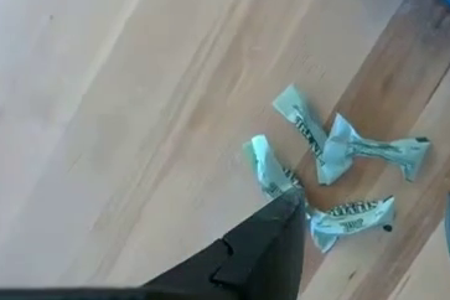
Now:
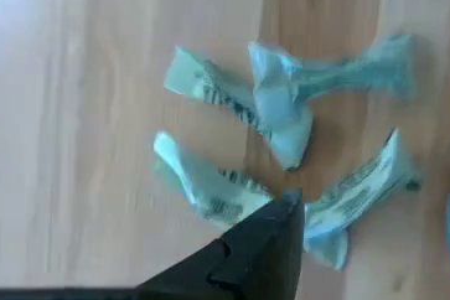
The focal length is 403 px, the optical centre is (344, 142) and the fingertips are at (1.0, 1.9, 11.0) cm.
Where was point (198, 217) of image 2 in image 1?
[259, 189]
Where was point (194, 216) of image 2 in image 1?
[257, 187]
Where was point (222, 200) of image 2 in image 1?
[276, 185]
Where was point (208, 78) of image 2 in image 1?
[302, 112]
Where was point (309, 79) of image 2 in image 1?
[361, 147]
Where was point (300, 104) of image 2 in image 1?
[349, 157]
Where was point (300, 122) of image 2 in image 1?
[343, 165]
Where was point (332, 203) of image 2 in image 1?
[340, 218]
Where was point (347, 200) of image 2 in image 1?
[349, 220]
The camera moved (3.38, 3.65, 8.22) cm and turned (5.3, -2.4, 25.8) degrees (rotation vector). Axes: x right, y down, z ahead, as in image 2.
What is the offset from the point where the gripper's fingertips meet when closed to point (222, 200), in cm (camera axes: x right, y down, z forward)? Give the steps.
Match in image 1: (276, 185)
Lens distortion: small
Without the rotation = (276, 185) rotated by (-5.3, 2.4, -25.8) degrees = (326, 244)
Parallax in x = 326 - 222 = 104 px
Pixels from centre = 326 - 344 = -18 px
Depth = (focal length × move right - pixels from centre × move ahead) / parallax = (403 × 3.38 - (-18) × 8.22) / 104 = (1362.14 - (-147.96)) / 104 = 1510.1 / 104 = 14.5 cm
Right of the camera = (x - centre x) × depth / focal length = (222 - 344) × 14.5 / 403 = -4.4 cm
Down from the camera = (y - centre y) × depth / focal length = (200 - 142) × 14.5 / 403 = 2.1 cm
Offset = (right, down, depth) - fingertips = (-4.4, 2.1, 14.5) - (1.0, 1.9, 11.0) = (-5.4, 0.2, 3.5) cm
Between the fingers? no
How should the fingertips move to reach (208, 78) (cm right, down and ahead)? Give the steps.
Match in image 1: (302, 112)
Lens distortion: small
Without the rotation = (302, 112) rotated by (-5.3, 2.4, -25.8) degrees = (318, 166)
Parallax in x = 318 - 208 = 110 px
Pixels from centre = 318 - 344 = -26 px
Depth = (focal length × move right - pixels from centre × move ahead) / parallax = (403 × 3.38 - (-26) × 8.22) / 110 = (1362.14 - (-213.72)) / 110 = 1575.86 / 110 = 14.3 cm
Right of the camera = (x - centre x) × depth / focal length = (208 - 344) × 14.3 / 403 = -4.8 cm
Down from the camera = (y - centre y) × depth / focal length = (78 - 142) × 14.3 / 403 = -2.3 cm
Offset = (right, down, depth) - fingertips = (-4.8, -2.3, 14.3) - (1.0, 1.9, 11.0) = (-5.8, -4.2, 3.3) cm
Between the fingers? no
